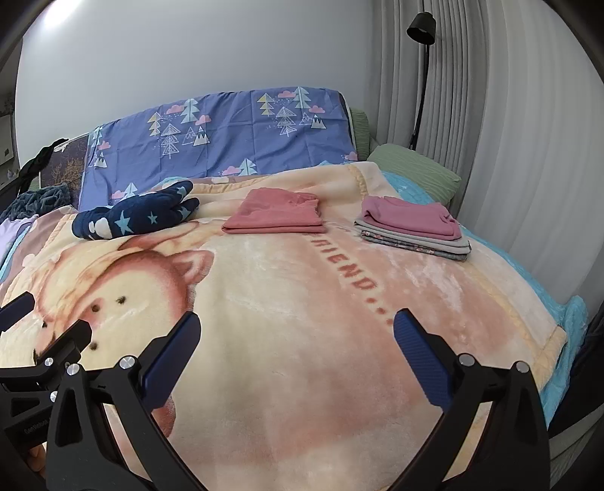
Tell me how far into the scene the spot at column 287, row 302 sits, measured from the camera.
Answer: 284 mm
Give the 3D distance separating the spot at column 409, row 195 and the folded coral garment seen at column 276, row 215.
Answer: 526 mm
For this image, determine the depth of the folded coral garment seen at column 276, row 215.
Answer: 479 mm
What's the as-the-crow-flies distance from the spot at column 330, row 90 to the spot at column 320, row 65?
Answer: 258 mm
Determine whether the spot at column 177, row 365 is positioned at a distance of less than 32 mm from the camera. True or false?
Answer: false
